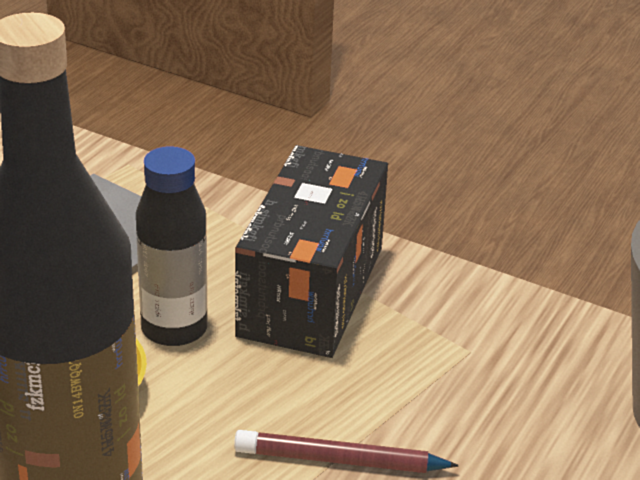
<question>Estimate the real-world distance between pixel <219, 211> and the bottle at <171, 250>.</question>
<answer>16.8 centimeters</answer>
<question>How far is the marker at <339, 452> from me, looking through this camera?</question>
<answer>82.1 centimeters</answer>
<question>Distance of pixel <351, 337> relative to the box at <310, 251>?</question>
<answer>7.7 centimeters</answer>
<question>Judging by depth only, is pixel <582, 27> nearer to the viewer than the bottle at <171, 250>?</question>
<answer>No</answer>
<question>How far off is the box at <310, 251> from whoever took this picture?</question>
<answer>87.2 centimeters</answer>
